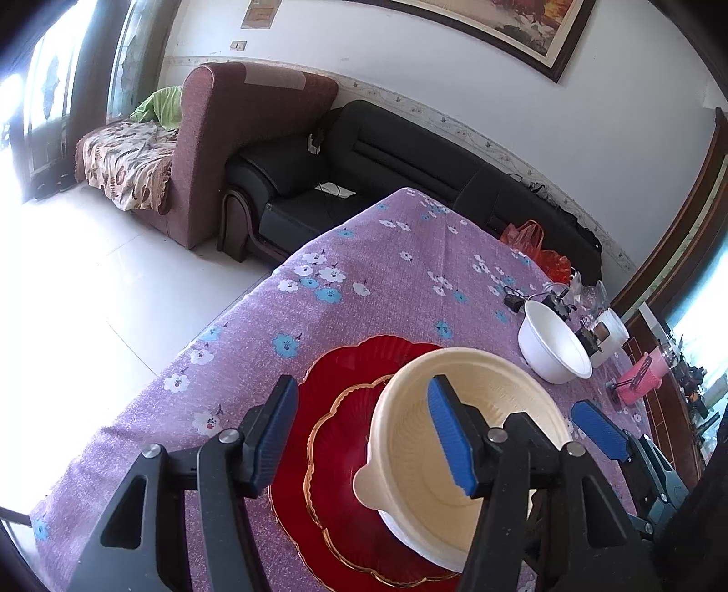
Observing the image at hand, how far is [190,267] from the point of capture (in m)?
1.173

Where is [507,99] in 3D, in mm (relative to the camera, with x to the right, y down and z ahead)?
(826, -1195, 1118)

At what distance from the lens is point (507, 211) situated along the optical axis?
4.208 ft

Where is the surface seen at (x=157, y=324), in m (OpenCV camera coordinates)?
(-0.850, 0.074, 0.923)

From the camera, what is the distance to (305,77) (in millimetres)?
1063

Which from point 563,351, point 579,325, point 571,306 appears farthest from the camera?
point 579,325

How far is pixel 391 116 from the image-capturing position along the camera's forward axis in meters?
1.299

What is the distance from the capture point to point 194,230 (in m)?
1.156

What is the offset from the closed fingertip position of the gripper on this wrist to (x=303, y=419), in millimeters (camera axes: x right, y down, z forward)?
(-37, 35, 31)

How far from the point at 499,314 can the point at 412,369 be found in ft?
1.034

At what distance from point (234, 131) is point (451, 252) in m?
1.061

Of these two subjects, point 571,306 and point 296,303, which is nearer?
point 296,303

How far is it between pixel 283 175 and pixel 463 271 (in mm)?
962

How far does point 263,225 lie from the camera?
44.36 inches

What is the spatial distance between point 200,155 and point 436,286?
3.531ft

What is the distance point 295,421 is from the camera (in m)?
0.157

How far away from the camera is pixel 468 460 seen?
7.0cm

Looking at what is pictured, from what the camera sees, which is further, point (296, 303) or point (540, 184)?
point (540, 184)

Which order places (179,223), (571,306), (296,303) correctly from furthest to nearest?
(179,223)
(571,306)
(296,303)

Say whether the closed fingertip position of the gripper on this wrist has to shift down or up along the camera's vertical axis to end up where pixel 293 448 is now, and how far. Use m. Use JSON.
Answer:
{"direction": "down", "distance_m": 0.049}

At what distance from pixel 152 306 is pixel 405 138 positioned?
148.9 cm

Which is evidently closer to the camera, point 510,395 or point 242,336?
point 510,395

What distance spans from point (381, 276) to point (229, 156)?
3.696 feet

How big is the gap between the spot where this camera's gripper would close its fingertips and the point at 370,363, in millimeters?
78

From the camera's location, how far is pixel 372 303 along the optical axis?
0.298m

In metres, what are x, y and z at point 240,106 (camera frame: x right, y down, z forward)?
(-0.505, -0.820, 0.844)

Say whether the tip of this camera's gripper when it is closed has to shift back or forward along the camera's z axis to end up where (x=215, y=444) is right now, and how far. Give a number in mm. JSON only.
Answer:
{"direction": "back", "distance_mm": 62}
